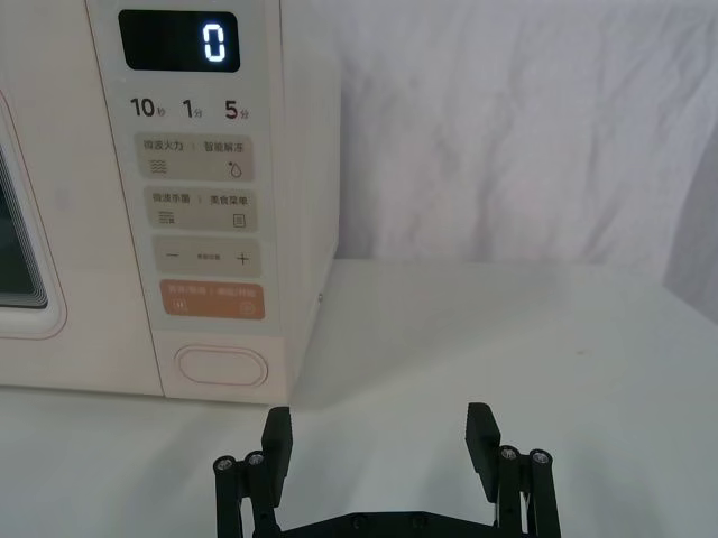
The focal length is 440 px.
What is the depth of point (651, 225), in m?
0.585
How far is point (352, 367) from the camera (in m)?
0.339
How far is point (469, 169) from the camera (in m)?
0.560
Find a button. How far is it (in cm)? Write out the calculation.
Position in the image: (238, 367)
Opposite edges: (177, 363), (267, 369)
Apparent size = sqrt((267 - 177)^2 + (369 - 363)^2) = 90 px
True size ≈ 5.5 cm
Distance from the camera = focal length * true size / apparent size = 440 * 5.5 / 90 = 26.9 cm
